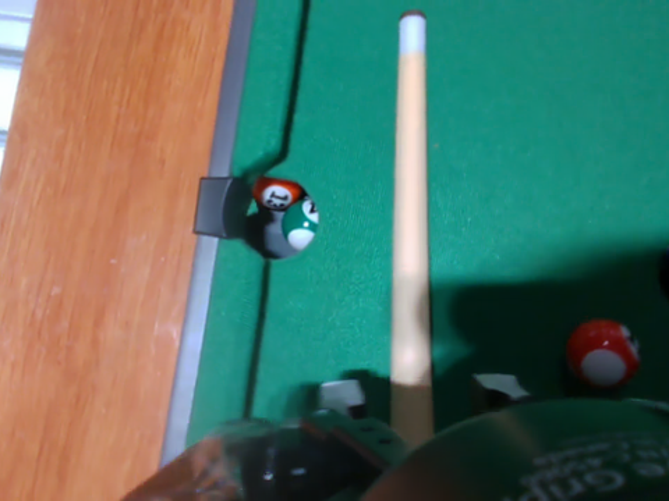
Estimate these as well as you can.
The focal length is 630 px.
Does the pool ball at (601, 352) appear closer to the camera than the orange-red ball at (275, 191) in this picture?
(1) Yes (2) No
1
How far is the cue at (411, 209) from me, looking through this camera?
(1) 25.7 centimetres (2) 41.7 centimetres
1
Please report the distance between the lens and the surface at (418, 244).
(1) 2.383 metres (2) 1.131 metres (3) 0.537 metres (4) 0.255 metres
4
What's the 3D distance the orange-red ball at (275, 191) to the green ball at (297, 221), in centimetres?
1.7 centimetres
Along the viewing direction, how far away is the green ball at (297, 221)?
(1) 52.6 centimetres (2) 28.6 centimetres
2
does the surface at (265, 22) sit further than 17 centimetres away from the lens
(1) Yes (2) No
1
